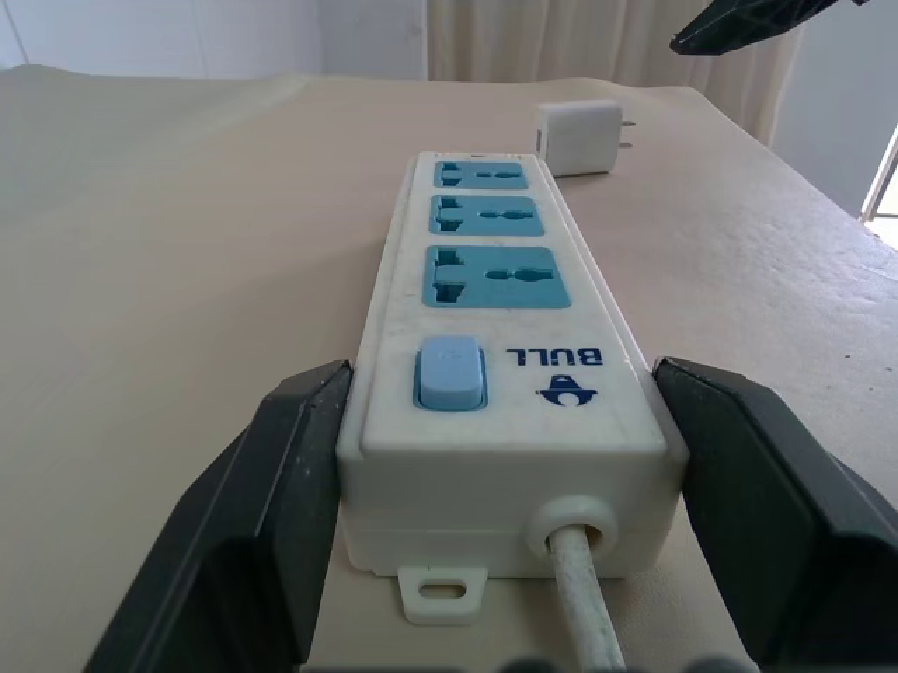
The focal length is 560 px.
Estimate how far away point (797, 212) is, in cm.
26.9
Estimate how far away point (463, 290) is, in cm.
13.0
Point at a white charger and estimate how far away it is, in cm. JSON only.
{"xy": [582, 138], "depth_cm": 30.3}
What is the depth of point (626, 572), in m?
0.102
